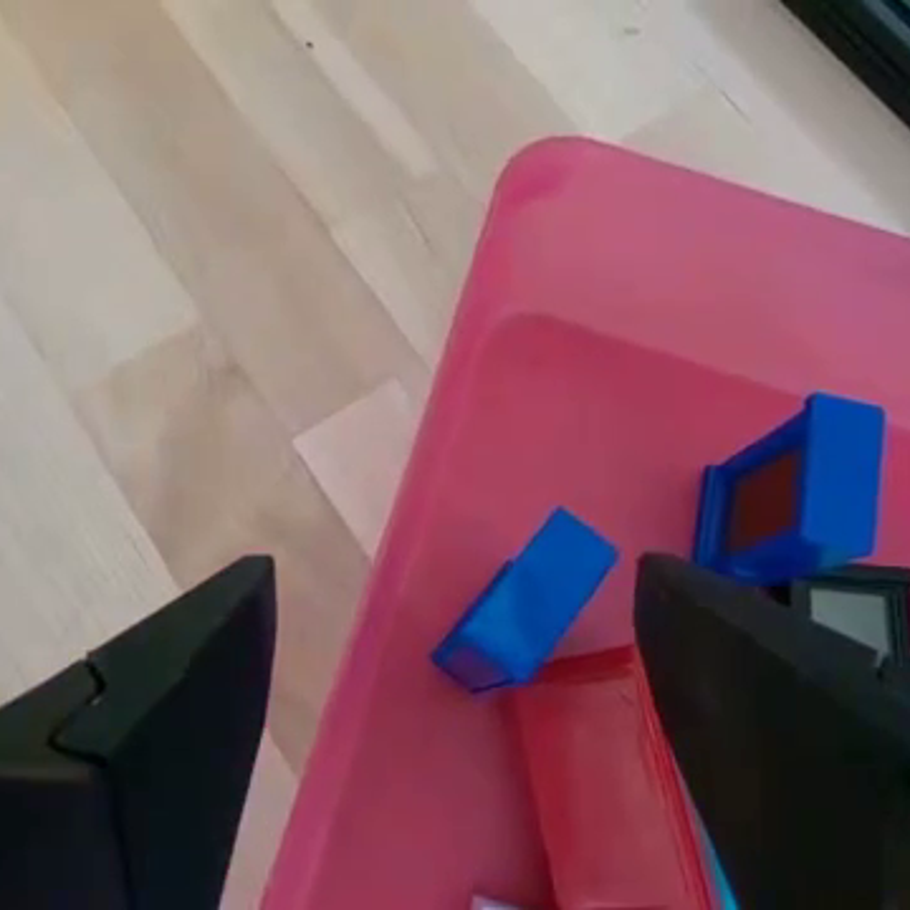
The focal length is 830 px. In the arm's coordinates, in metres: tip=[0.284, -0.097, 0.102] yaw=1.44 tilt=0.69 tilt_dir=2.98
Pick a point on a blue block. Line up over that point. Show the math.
Blue block: at (496, 648)
Going straight down, the gripper lands at: (417, 664)
Gap right in the image ≈ 0.012 m
Gap up in the image ≈ -0.002 m
Image right, in the arm's axes = (cos(yaw), sin(yaw)) = (cos(1.44), sin(1.44)) = (0.130, 0.991)
Image up, in the arm's axes = (-sin(yaw), cos(yaw)) = (-0.991, 0.130)
Move = gap right × image right + gap up × image up = 0.012 × (0.130, 0.991) + (-0.002) × (-0.991, 0.130) = (0.004, 0.012) m
Goal = tip + move = (0.284, -0.097) + (0.004, 0.012) = (0.288, -0.085) m
Length of the move = √(0.004² + 0.012²) = 0.013 m
Lined up to begin with (within 0.02 m)? 0.013 < 0.02, so yes
